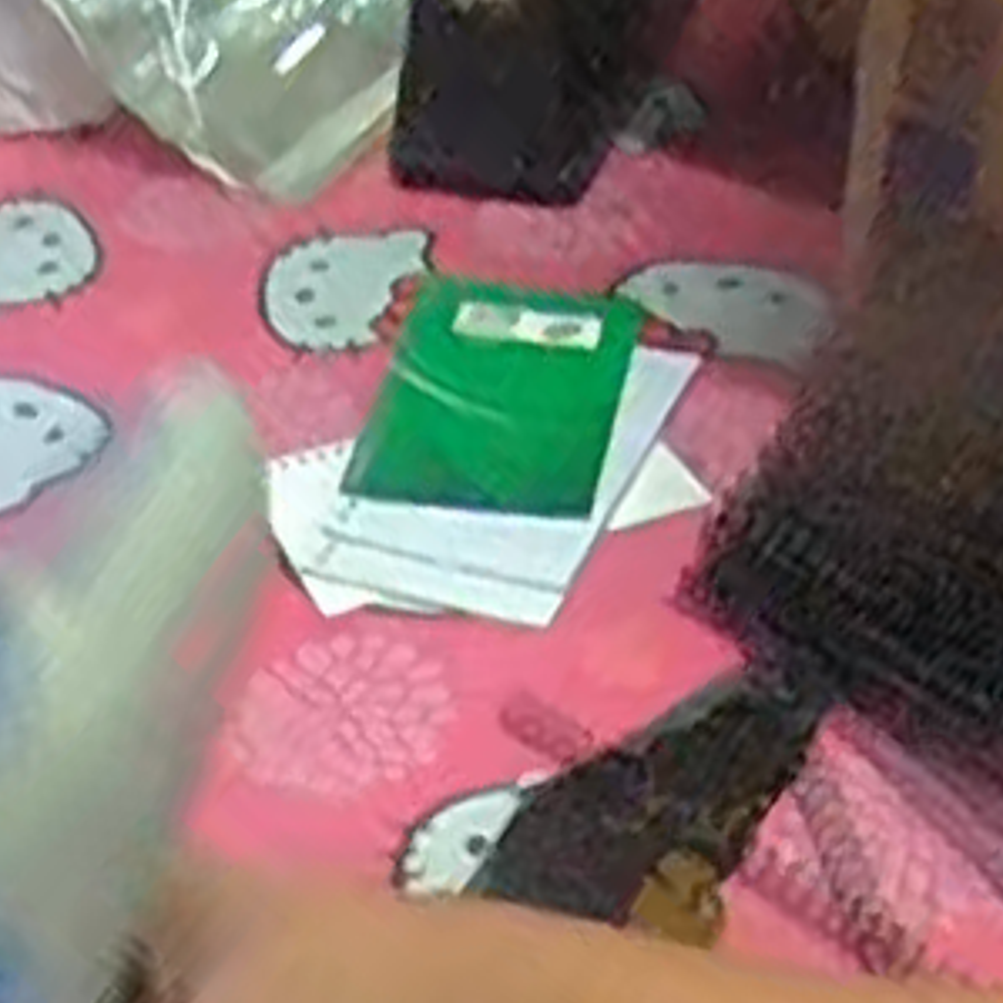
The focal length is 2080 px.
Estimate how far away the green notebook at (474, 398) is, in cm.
69.4
